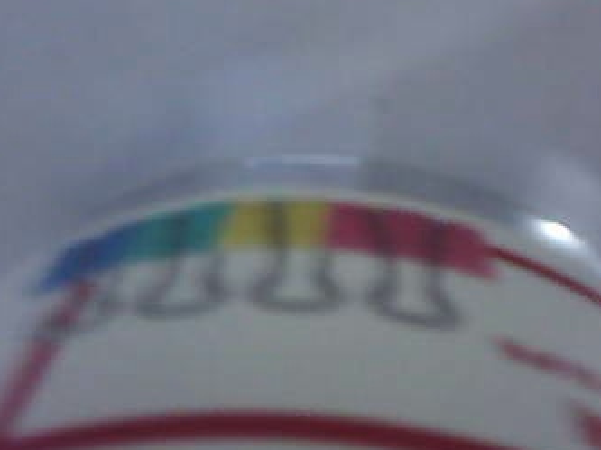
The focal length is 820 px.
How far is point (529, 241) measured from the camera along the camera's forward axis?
0.090 metres

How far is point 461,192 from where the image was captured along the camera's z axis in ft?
0.287

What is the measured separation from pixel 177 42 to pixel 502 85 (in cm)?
3.3

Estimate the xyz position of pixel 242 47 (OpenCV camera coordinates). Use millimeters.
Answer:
(-6, -17, 80)

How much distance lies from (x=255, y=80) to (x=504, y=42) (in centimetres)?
2.5

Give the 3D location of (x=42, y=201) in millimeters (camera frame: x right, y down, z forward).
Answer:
(-28, -3, 90)

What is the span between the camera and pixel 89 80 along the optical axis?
0.272 ft

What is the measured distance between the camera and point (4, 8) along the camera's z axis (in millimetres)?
80

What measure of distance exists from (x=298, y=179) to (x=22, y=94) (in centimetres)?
2.9

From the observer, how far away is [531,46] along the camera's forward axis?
7.8 cm

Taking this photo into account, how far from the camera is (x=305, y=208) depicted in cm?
8.7

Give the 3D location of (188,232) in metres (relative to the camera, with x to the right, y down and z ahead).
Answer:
(-0.012, 0.001, 0.086)

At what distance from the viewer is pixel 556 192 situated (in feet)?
0.284

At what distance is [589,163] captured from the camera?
0.277 ft

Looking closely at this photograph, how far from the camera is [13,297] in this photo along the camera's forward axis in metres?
0.093
